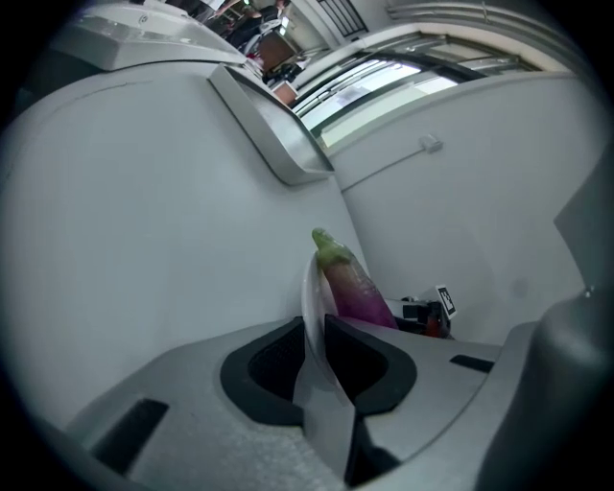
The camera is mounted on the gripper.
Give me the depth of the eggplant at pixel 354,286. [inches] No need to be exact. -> around 5 in
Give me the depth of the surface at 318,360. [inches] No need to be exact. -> around 4 in
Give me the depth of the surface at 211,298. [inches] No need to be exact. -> around 3 in
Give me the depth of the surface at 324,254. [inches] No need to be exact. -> around 5 in
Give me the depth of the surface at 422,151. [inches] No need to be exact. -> around 19 in
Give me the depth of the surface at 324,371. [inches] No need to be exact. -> around 3 in
